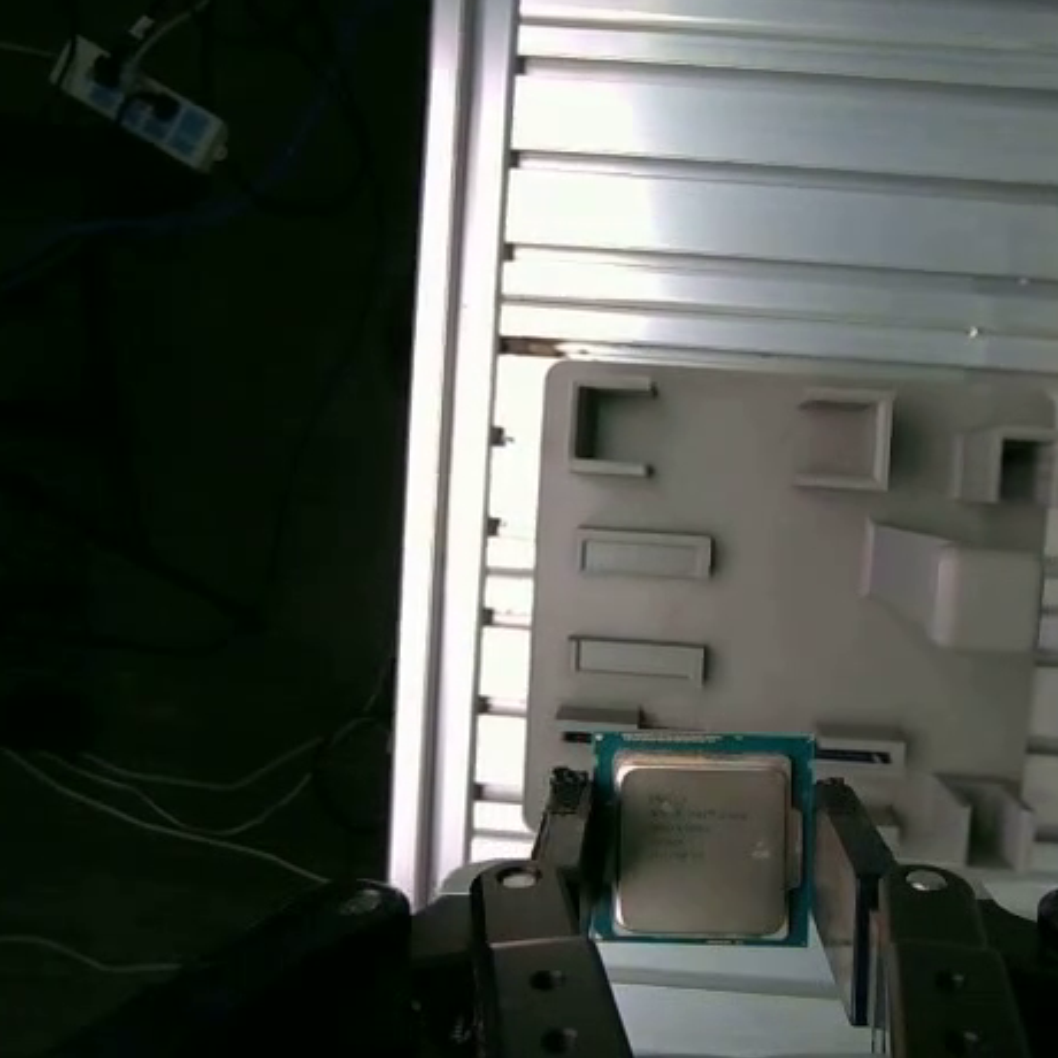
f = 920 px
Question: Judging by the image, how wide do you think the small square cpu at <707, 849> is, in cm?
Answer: ~3.3 centimeters.

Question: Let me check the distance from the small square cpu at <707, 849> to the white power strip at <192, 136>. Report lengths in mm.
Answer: ~1345 millimeters.

